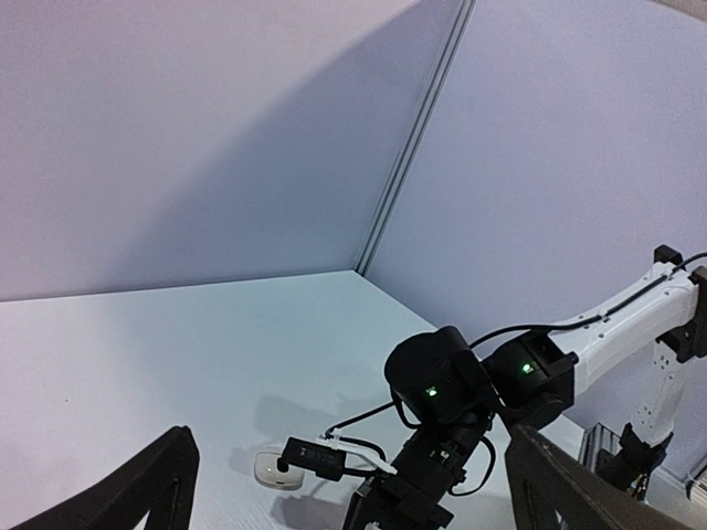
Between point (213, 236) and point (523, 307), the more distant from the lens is point (523, 307).
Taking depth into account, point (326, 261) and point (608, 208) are 0.670 meters apart.
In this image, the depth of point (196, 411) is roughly 0.396 meters.
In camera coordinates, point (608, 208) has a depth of 0.662 meters.
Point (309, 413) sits 0.468 meters from the camera.
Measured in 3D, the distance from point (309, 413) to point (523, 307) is 0.560 meters.
